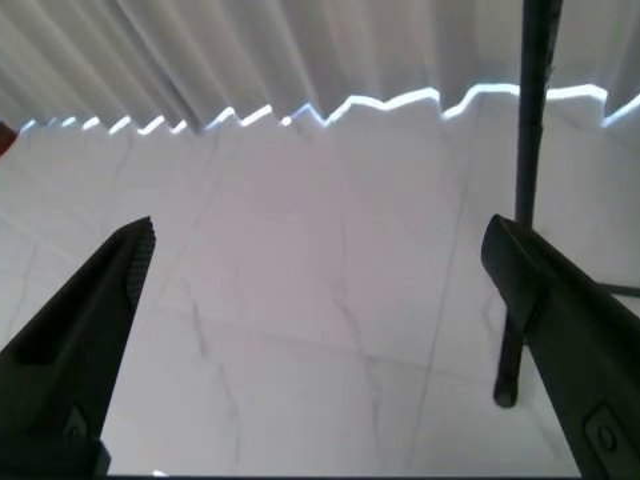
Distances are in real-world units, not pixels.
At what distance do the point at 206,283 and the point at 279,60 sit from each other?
74.3 centimetres

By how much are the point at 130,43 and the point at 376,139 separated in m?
0.873

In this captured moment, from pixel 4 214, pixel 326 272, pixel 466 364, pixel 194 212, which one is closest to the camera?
pixel 466 364

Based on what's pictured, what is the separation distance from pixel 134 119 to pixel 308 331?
4.217 feet

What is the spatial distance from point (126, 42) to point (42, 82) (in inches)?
27.06

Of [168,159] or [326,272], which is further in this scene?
[168,159]

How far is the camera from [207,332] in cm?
116.1

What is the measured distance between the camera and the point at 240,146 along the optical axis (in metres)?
1.566

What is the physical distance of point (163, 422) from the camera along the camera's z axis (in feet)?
3.429

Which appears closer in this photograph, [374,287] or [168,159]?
[374,287]

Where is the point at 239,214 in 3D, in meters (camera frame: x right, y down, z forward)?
(-0.260, -0.083, 1.378)

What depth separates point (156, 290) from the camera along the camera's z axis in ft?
4.254

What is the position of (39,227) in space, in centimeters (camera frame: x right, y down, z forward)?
(-113.0, -5.1, 165.0)

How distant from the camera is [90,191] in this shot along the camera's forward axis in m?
1.696

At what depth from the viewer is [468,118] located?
4.267 ft

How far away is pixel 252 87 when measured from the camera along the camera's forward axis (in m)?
1.517

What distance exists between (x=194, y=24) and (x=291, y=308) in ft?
3.060

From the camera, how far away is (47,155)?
6.488ft

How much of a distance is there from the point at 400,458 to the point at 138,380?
704 mm

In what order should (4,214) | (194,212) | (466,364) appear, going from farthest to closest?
(4,214) → (194,212) → (466,364)

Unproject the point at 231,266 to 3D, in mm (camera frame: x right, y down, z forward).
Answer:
(-263, 78, 1270)

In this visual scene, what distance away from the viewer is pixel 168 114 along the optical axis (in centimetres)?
168.5

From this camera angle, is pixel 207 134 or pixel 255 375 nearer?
pixel 255 375
